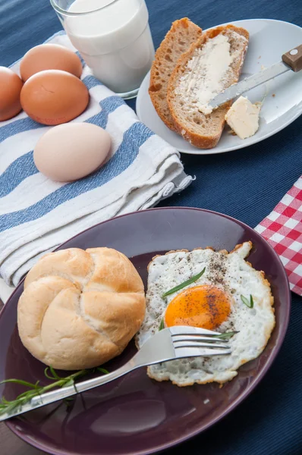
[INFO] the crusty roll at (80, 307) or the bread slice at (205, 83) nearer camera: the crusty roll
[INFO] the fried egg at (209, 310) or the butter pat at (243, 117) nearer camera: the fried egg
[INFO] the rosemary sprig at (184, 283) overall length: 3.6 cm
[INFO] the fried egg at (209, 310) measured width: 9.1 cm
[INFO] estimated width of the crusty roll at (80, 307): 9.1 cm
